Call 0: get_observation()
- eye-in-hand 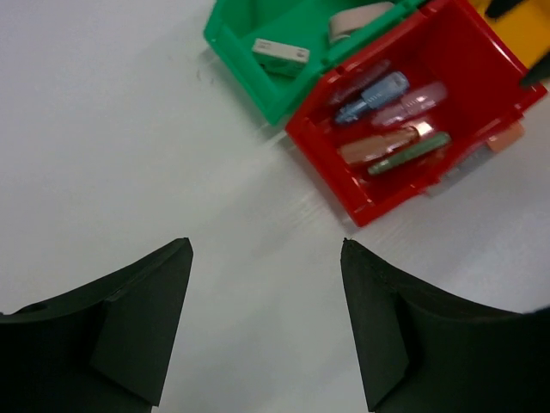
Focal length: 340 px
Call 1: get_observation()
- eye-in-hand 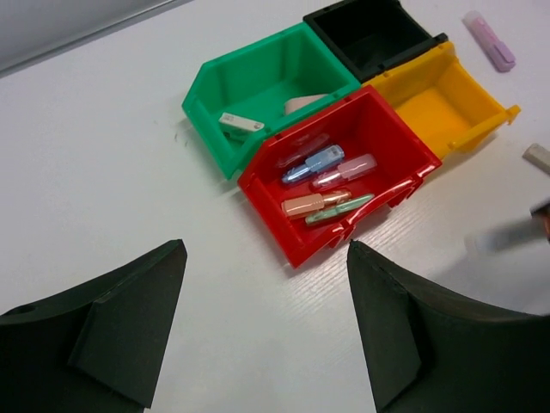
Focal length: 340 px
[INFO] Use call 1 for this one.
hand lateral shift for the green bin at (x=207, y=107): 8.2 cm to the left
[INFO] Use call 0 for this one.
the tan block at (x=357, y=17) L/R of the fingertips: Right
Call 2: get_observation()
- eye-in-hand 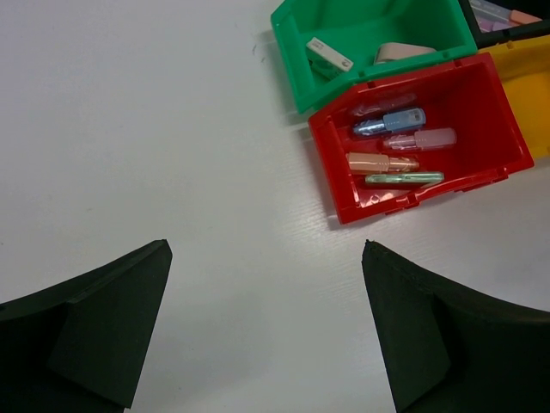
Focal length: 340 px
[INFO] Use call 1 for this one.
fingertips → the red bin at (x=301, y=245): 19.4 cm
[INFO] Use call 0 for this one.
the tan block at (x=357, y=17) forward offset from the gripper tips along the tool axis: 26.9 cm
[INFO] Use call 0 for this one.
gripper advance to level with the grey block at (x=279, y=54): 24.1 cm
